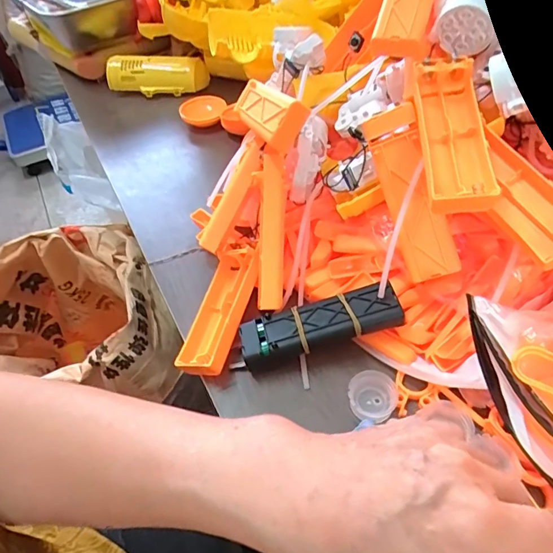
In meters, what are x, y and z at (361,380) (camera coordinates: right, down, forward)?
(0.054, 0.066, 0.285)

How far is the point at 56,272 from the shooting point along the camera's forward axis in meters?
0.745

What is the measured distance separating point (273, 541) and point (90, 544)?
0.756 ft

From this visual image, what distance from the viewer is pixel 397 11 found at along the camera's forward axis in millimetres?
289

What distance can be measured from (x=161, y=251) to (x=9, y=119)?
174.2 cm

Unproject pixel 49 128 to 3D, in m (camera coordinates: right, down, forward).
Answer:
(-0.476, -0.309, 0.936)

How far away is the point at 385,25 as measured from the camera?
28.8cm

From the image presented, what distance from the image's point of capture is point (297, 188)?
1.083 feet

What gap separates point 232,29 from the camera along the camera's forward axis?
0.475 meters

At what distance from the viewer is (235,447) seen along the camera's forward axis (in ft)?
0.610

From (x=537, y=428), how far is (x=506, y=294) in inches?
2.90

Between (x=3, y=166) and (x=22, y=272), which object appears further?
(x=3, y=166)

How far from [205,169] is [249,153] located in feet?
0.426

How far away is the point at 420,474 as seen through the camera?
0.547 feet

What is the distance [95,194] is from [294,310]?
2.479 ft

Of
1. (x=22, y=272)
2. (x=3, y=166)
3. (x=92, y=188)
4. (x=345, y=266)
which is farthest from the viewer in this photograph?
(x=3, y=166)

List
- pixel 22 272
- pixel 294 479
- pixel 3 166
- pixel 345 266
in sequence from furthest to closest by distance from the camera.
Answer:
pixel 3 166
pixel 22 272
pixel 345 266
pixel 294 479

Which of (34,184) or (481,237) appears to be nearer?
(481,237)

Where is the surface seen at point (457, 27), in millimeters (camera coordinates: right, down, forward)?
(113, -155, 277)

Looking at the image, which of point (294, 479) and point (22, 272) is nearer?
point (294, 479)

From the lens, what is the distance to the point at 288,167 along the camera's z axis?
0.332m

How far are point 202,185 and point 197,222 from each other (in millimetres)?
60

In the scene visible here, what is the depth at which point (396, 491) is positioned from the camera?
16.3 cm
